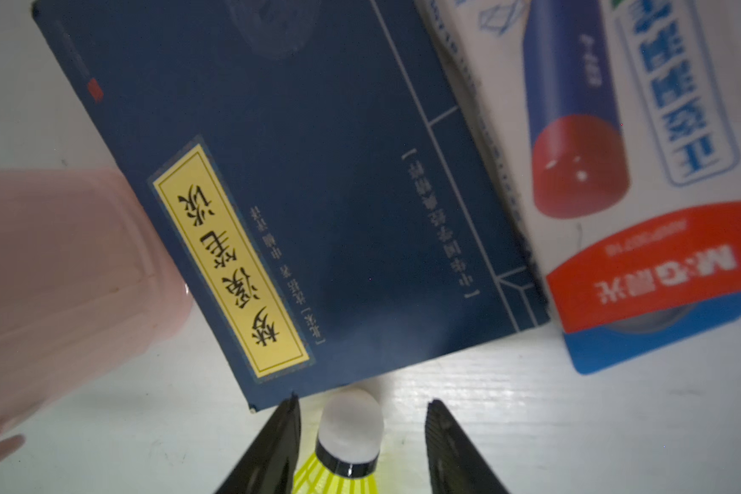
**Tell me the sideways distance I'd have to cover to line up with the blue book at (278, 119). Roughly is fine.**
3 centimeters to the left

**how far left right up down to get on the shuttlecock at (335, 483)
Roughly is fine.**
1 centimeter to the left, 4 centimeters down

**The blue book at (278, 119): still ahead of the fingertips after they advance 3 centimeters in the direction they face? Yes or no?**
yes

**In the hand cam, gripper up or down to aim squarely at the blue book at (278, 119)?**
up

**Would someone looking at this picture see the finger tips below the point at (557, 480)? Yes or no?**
no

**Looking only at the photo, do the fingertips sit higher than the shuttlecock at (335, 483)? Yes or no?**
yes

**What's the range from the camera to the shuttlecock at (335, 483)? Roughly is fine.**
12 centimeters

